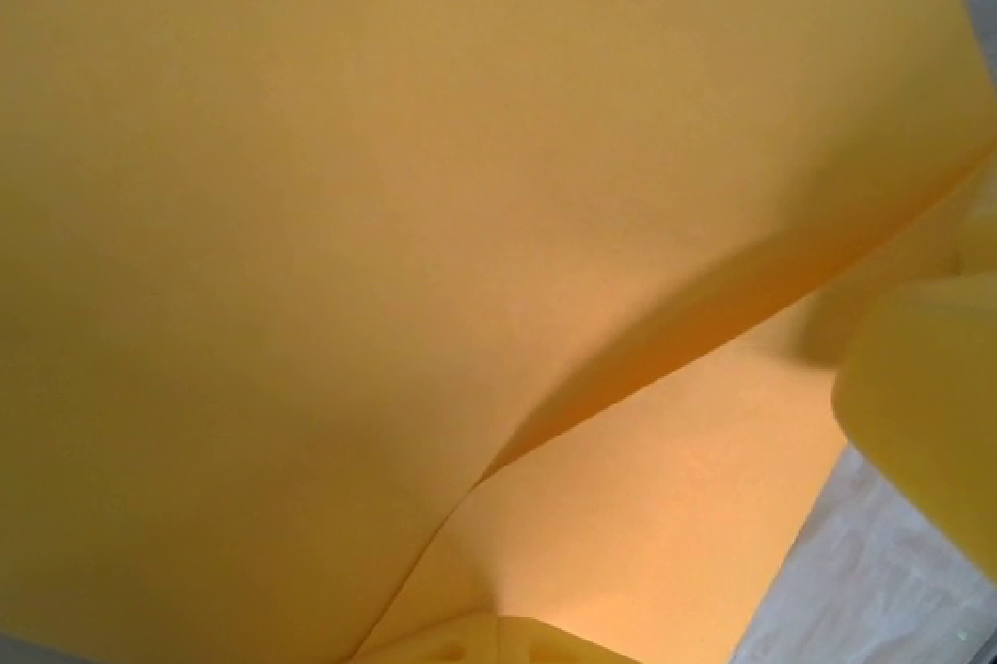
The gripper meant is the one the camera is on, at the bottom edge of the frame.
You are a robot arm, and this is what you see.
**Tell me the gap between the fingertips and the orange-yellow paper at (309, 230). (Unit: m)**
0.060

